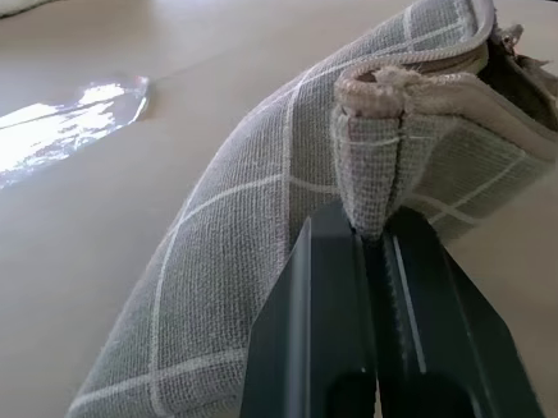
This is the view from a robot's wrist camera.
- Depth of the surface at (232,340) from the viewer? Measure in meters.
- 0.099 meters.
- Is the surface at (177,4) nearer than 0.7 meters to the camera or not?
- Yes.
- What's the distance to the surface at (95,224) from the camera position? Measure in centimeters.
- 17.4 centimeters.
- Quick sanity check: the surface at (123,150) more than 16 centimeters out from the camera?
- Yes.
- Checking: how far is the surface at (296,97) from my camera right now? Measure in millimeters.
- 128 millimeters.
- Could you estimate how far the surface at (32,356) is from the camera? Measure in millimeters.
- 126 millimeters.
